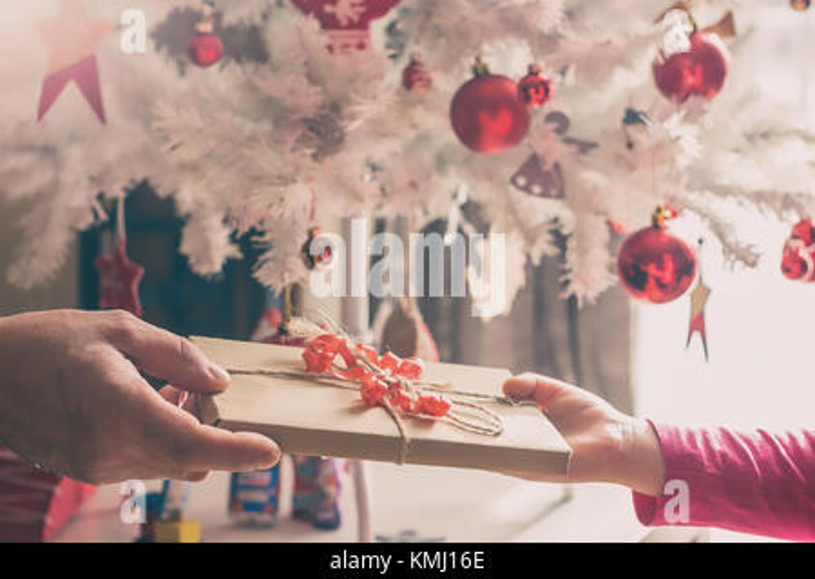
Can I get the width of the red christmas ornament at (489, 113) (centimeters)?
about 5 centimetres

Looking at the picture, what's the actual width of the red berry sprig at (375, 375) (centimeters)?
about 3 centimetres

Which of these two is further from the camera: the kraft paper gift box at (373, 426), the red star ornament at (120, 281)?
the red star ornament

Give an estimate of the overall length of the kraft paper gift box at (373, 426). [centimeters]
about 22 centimetres

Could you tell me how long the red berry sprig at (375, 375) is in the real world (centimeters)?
about 10 centimetres

